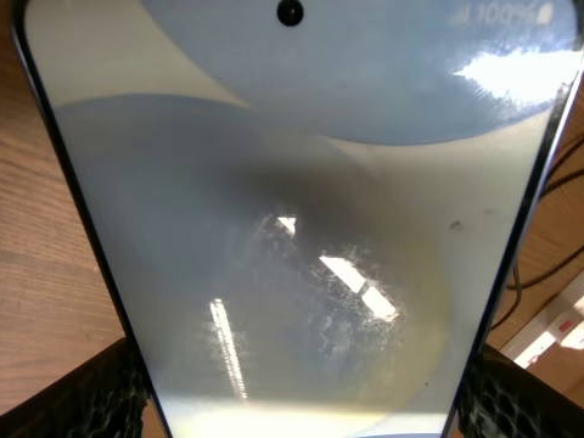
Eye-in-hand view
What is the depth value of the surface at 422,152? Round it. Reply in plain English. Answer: From where the picture was taken, the surface at 422,152 is about 0.06 m away.
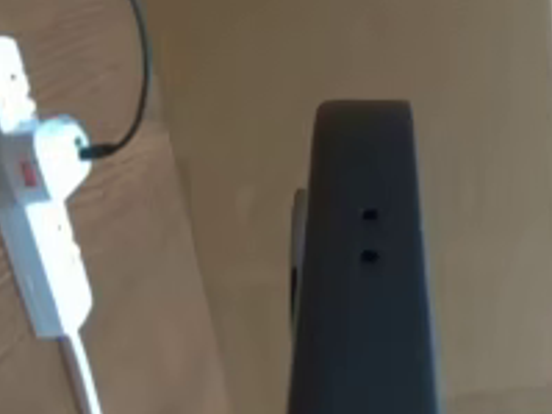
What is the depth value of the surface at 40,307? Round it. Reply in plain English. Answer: From where the picture was taken, the surface at 40,307 is about 0.65 m away.
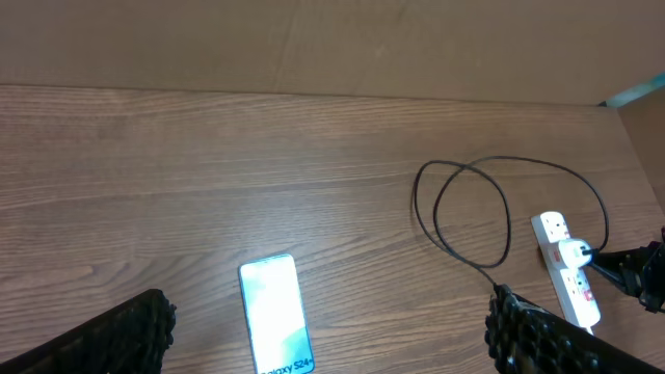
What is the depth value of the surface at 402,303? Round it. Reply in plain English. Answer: From where the picture was taken, the surface at 402,303 is about 0.52 m away.
